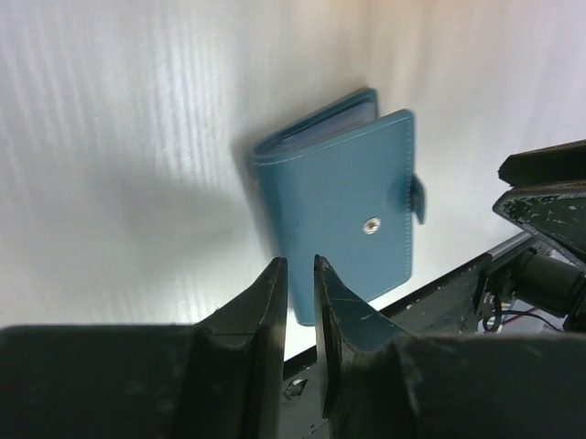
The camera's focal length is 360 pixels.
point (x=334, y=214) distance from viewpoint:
16.1 centimetres.
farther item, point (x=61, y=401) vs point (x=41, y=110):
Point (x=41, y=110).
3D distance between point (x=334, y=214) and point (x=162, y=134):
7.8 centimetres.
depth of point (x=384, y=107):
19.3 centimetres.
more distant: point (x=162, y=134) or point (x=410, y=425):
Point (x=162, y=134).
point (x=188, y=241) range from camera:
14.7 centimetres.
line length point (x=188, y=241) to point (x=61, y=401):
11.9 centimetres.
